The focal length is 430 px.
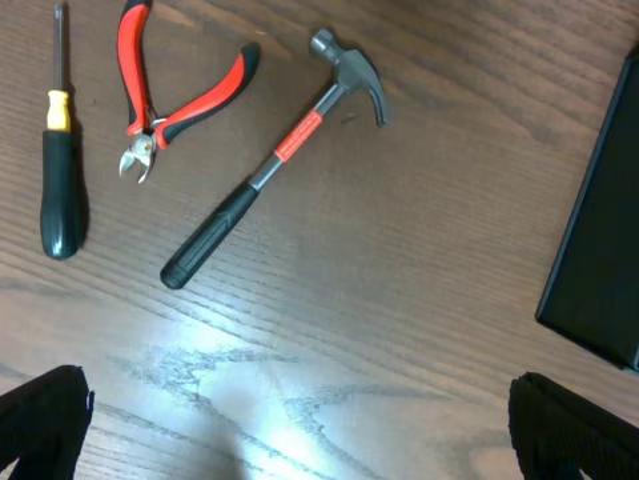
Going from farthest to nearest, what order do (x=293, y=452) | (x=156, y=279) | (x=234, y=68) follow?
1. (x=293, y=452)
2. (x=156, y=279)
3. (x=234, y=68)

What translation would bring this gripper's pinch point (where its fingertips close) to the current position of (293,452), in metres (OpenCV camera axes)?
(-0.013, 0.112, 0.200)

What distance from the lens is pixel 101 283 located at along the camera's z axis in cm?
27.0

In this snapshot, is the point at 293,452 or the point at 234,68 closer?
the point at 234,68

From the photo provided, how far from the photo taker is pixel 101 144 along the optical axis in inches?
10.29

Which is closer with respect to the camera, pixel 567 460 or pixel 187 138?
pixel 567 460

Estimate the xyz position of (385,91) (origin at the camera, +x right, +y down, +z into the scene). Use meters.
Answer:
(0.041, -0.093, 0.274)

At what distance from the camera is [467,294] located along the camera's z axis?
0.29m

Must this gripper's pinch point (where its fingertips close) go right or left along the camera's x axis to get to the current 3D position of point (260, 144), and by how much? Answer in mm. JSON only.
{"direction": "left", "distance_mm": 32}

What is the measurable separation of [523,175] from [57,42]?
11.95 inches

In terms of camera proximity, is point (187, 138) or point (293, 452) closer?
point (187, 138)

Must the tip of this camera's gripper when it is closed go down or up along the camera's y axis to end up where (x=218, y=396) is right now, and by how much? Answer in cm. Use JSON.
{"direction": "down", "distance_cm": 7.1}

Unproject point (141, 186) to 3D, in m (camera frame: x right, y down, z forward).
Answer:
(-0.112, -0.034, 0.266)

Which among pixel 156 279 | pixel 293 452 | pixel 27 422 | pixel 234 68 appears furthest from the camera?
pixel 293 452

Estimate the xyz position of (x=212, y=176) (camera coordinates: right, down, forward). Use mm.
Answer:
(-68, -40, 270)

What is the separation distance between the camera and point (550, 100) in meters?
0.28

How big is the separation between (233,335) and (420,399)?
0.14m

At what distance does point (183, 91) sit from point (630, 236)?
0.27 meters

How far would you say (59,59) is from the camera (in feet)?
0.83

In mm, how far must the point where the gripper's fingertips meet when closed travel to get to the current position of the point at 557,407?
51

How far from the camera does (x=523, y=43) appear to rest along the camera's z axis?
27.8cm

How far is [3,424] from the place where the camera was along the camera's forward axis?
6.7cm

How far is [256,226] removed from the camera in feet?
0.90

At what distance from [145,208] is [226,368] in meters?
0.12

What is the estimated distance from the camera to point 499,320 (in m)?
0.30

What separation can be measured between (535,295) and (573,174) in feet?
0.28

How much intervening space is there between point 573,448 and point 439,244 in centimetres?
21.7
